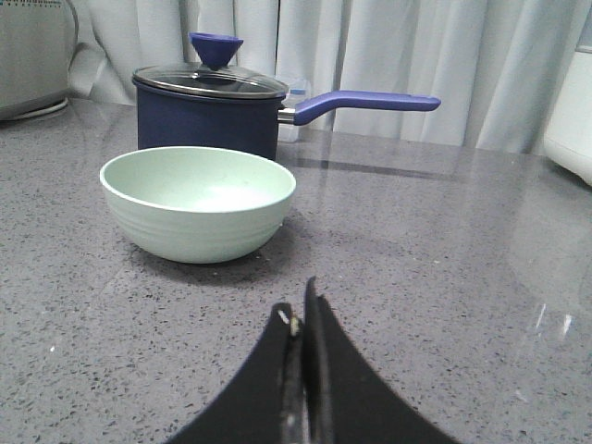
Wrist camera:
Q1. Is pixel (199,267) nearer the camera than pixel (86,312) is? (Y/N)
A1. N.

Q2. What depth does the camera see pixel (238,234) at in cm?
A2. 28.3 centimetres.

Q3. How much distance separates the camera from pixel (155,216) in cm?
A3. 26.8 centimetres.

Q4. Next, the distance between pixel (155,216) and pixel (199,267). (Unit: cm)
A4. 6.1 centimetres.

